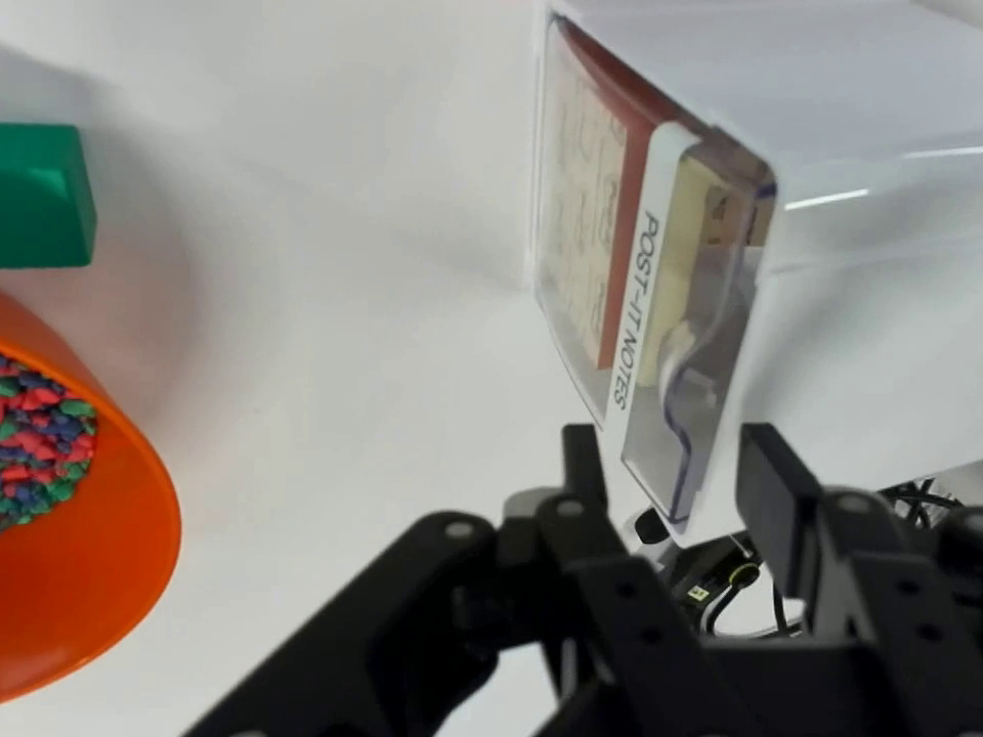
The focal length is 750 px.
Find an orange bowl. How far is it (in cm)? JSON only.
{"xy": [6, 607], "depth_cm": 27.0}
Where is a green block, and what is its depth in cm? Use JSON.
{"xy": [11, 167], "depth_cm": 19.2}
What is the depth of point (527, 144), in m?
0.267
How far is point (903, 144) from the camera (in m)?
0.150
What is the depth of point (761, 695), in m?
0.088
